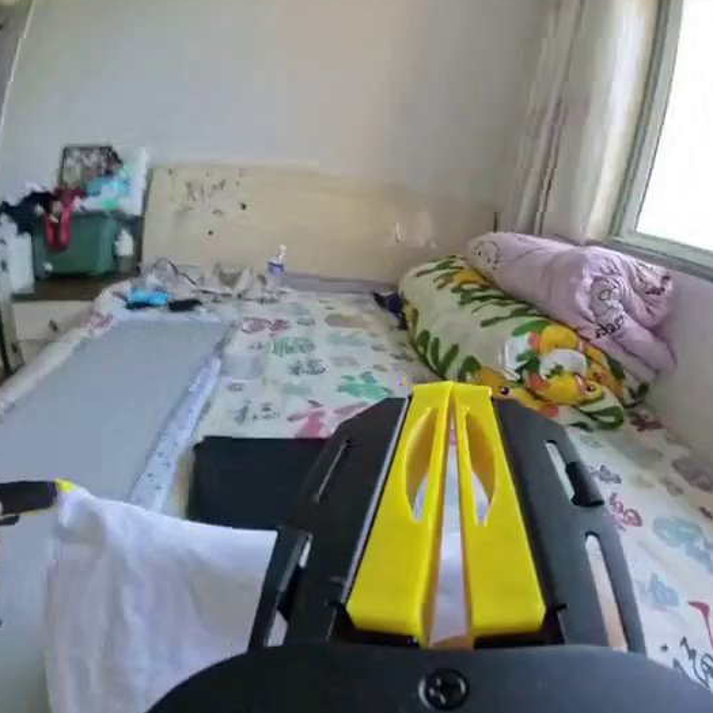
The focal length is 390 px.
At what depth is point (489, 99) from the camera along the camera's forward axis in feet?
6.78

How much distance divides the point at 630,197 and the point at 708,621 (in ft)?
6.11

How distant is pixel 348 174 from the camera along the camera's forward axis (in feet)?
7.13

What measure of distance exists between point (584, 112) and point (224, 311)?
1838 mm

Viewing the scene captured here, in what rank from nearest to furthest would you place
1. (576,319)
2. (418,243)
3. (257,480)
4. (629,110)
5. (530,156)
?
(257,480)
(576,319)
(629,110)
(530,156)
(418,243)

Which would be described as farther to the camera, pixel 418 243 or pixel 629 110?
pixel 418 243

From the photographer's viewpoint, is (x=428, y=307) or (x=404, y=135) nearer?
(x=428, y=307)

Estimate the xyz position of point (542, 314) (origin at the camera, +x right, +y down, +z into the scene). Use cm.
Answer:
(56.8, -14.4, 110.3)

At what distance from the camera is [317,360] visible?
1279 millimetres

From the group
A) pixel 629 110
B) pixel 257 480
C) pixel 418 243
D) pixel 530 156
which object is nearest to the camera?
pixel 257 480

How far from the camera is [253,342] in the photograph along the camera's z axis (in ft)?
4.51

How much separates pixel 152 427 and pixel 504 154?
2413mm

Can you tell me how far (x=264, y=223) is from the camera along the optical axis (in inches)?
86.50

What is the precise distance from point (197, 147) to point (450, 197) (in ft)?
5.01

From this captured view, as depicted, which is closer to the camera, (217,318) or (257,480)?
(257,480)

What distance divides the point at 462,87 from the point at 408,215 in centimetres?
89.1

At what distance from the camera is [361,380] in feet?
3.83

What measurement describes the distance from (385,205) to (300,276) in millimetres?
646

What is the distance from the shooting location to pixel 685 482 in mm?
749

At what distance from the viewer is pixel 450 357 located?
120.2 centimetres

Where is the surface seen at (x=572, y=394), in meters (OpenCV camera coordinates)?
(0.626, 0.102, 1.003)

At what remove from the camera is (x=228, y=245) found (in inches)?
86.72

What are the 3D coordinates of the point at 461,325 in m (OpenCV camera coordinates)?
(0.336, -0.107, 1.231)
